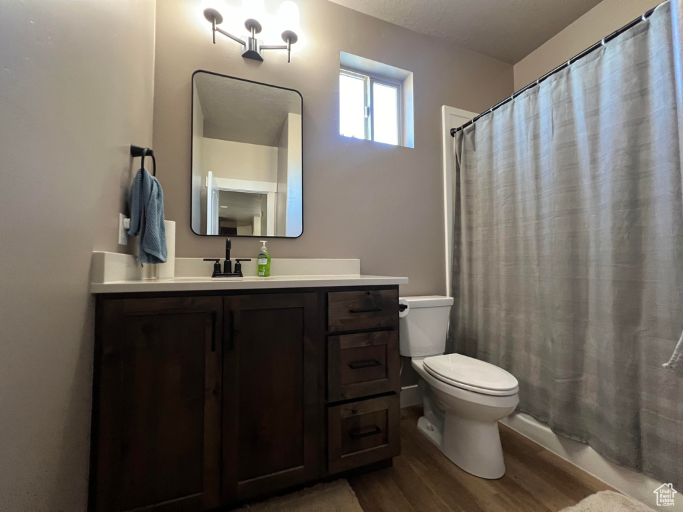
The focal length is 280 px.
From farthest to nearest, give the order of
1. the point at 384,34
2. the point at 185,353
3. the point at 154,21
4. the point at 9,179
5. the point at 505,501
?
the point at 384,34
the point at 154,21
the point at 505,501
the point at 185,353
the point at 9,179

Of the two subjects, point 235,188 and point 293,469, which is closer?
point 293,469

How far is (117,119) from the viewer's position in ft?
3.28

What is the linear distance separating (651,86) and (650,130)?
0.17 metres

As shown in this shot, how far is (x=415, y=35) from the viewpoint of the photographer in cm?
202

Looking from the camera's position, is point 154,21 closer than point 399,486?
No

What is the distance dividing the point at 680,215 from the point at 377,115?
1.68 meters

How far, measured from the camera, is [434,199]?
2041 millimetres

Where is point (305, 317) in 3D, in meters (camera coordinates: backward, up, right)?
(-1.12, -0.24, -0.14)

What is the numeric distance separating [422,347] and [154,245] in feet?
4.75

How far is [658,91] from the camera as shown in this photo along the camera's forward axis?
1.07 metres

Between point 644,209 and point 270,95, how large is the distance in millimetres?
1851

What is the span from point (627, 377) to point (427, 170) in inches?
59.7

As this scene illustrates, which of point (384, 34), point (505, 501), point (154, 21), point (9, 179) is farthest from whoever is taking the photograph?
point (384, 34)

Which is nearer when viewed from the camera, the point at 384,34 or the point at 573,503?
the point at 573,503

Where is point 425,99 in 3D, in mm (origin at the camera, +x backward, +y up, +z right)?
(-2031, 1132, 608)

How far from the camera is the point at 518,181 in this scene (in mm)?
1607

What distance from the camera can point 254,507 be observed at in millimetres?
1093

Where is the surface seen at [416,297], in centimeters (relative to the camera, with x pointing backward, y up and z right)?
(-186, -27, 50)

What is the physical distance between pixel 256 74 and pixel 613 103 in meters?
1.75

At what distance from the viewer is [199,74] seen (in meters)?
1.53

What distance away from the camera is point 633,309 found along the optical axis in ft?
3.68

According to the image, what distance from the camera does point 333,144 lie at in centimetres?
177
